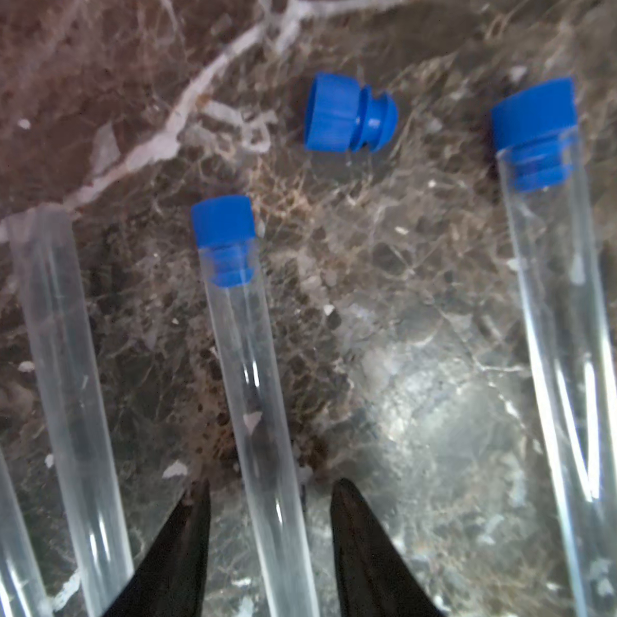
Question: Distance of the test tube located at (256, 406) from the gripper fingertips, in m? Tell me briefly.
Answer: Measured at the fingertips, my distance to the test tube located at (256, 406) is 0.022 m.

